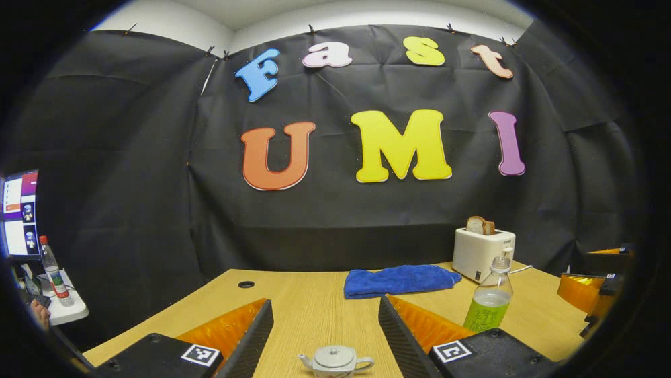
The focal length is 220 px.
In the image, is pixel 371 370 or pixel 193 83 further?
pixel 193 83

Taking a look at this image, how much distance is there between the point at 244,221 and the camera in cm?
71.7

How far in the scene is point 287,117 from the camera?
78.6 cm

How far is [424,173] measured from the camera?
0.66 meters

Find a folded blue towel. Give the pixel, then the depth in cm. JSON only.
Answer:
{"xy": [400, 280], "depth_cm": 49.9}

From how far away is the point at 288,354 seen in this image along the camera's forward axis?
243mm

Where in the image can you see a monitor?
(21, 212)

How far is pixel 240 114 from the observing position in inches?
32.28

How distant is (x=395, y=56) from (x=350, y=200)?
74.6 centimetres

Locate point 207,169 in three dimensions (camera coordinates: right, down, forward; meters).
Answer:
(-0.501, -0.100, 0.744)

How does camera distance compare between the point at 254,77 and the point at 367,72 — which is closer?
the point at 367,72

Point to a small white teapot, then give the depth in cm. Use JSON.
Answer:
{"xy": [335, 364], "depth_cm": 16.6}

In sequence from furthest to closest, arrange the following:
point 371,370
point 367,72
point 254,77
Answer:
1. point 254,77
2. point 367,72
3. point 371,370

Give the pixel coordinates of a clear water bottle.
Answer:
(489, 296)

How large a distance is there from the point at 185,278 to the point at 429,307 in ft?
2.86

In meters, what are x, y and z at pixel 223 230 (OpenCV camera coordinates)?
(-0.433, 0.172, 0.733)

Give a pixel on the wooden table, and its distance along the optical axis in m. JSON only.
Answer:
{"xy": [309, 316], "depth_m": 0.382}

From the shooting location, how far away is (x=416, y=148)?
678 mm

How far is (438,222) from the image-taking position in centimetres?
63.4

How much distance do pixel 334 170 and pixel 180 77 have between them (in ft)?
3.02

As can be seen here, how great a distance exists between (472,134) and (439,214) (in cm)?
36.3

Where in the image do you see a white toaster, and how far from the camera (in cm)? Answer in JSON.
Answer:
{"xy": [483, 252], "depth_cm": 42.6}

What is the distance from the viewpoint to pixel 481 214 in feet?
2.02
